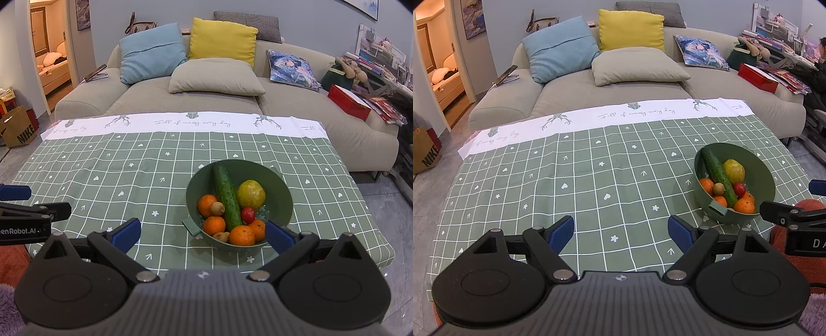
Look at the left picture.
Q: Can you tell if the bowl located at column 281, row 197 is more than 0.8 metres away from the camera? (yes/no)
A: No
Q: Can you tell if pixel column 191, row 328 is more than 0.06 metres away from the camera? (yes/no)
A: No
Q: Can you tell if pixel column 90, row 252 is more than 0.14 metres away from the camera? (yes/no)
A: No
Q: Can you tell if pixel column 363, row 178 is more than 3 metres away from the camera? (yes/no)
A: No
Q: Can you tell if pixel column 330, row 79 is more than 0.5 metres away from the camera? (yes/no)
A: Yes
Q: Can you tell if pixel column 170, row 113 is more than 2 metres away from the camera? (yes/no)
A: No
